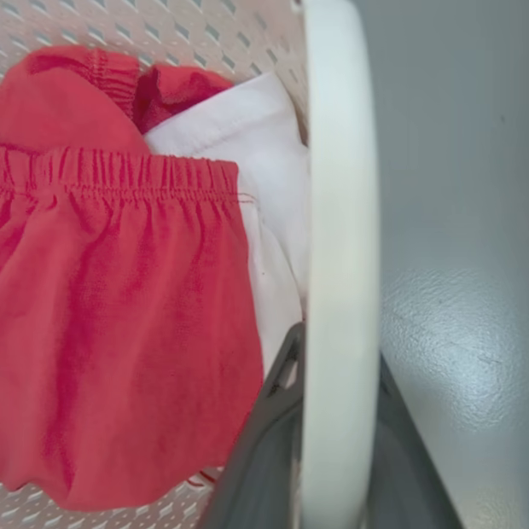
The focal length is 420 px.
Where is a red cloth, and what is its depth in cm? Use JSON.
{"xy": [56, 319], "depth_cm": 13.9}
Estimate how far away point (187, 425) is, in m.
0.145
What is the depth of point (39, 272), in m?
0.143
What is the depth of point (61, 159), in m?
0.142
